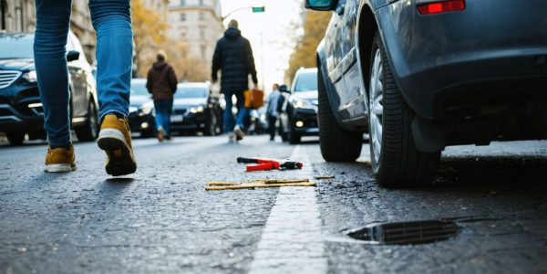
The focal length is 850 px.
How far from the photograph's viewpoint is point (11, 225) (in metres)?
3.23

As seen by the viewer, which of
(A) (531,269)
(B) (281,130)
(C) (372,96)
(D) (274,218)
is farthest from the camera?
(B) (281,130)

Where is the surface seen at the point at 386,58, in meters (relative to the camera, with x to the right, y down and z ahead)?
(0.53, -0.37, 4.02)

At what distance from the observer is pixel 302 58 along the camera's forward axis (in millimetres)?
51750

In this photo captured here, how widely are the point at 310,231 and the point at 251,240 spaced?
0.25 metres

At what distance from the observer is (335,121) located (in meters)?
6.62

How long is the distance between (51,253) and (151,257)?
0.33 metres

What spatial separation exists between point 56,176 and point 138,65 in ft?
163

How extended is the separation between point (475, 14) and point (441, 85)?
1.11 ft

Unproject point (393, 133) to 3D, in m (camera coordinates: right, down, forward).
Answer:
(0.56, -0.02, 4.00)

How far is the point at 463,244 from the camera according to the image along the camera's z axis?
257 cm

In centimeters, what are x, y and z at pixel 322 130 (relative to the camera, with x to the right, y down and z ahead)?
(39, -5, 673)

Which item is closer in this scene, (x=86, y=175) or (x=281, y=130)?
(x=86, y=175)

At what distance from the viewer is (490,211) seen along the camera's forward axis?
3.24 m

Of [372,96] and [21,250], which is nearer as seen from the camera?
[21,250]

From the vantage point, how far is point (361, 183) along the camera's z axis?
15.0 ft

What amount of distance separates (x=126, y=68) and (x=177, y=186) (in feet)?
2.43

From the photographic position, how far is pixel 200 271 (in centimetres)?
232

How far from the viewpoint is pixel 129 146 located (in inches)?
184

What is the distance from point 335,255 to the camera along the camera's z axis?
2.49 m

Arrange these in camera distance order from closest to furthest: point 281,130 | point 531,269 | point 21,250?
point 531,269, point 21,250, point 281,130

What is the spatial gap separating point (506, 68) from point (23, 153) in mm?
7126

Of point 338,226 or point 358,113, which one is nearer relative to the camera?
point 338,226
